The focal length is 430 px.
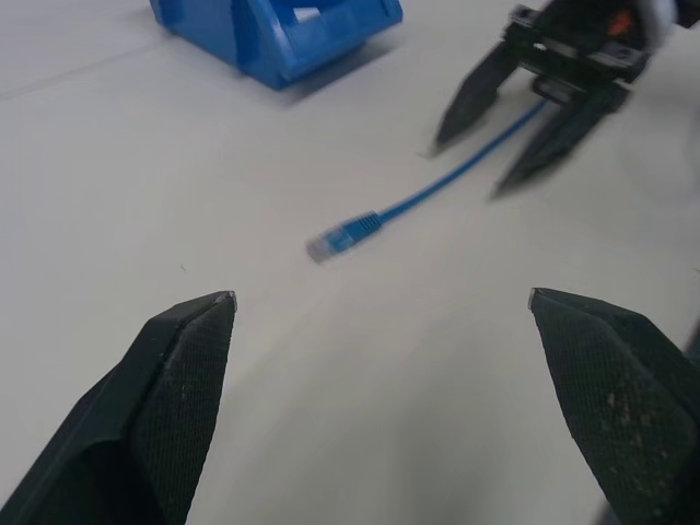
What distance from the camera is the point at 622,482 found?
0.07m

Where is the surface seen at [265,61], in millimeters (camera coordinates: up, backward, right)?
(134, -284, -56)

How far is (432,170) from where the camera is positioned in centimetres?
25.2

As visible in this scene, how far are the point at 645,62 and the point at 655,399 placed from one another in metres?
0.23

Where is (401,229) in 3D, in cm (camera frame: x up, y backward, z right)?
(1.8, -22.4, 2.7)

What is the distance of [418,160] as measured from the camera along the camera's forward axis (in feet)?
0.84

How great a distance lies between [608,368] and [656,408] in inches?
0.43

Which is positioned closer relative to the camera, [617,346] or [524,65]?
[617,346]

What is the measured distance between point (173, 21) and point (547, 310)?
1.145 ft

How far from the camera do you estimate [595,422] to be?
76 millimetres

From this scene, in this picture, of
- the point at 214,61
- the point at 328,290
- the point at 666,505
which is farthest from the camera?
the point at 214,61

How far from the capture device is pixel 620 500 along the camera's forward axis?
0.229 ft

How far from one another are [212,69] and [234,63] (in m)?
0.02

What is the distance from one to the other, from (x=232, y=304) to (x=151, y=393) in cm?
4.1

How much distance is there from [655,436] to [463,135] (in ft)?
0.78

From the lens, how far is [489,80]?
25.5cm

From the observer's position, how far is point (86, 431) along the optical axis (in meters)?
0.06

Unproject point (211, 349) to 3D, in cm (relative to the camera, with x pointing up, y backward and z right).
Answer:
(-1.7, -8.6, -2.8)

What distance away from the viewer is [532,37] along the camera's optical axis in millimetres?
238

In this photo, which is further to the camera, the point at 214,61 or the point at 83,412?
the point at 214,61

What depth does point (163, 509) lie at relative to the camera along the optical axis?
0.208ft

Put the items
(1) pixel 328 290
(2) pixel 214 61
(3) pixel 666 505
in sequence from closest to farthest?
(3) pixel 666 505 → (1) pixel 328 290 → (2) pixel 214 61

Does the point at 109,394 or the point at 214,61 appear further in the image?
the point at 214,61
